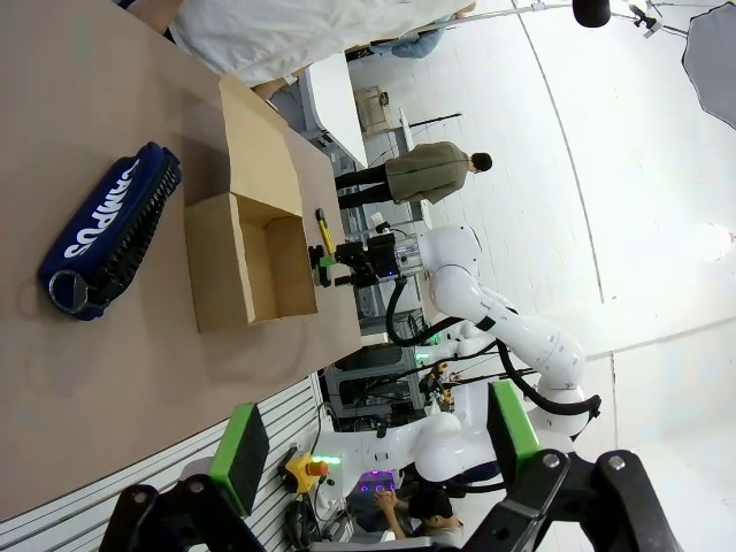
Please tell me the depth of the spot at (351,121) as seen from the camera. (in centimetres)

161

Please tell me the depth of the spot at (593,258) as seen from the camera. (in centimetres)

371

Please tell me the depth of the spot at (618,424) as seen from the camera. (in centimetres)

362

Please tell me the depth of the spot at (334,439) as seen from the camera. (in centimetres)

104

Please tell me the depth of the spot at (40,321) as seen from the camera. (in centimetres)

30

